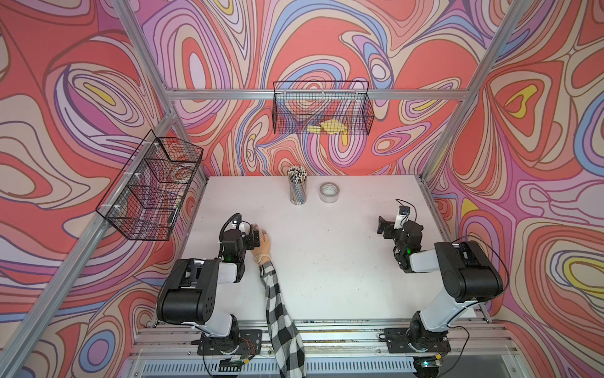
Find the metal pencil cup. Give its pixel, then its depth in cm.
(298, 176), 98.5 cm
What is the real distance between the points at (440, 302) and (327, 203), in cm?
63.7
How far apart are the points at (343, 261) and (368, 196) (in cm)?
37.8
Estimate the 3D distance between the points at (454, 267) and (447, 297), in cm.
9.3
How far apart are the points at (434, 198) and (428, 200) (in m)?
0.069
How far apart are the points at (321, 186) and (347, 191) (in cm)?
13.2
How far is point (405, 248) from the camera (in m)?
0.771
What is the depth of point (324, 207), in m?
1.121
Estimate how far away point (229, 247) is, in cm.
72.7
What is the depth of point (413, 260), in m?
0.706
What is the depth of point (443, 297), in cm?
56.0
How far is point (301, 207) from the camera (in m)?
1.118
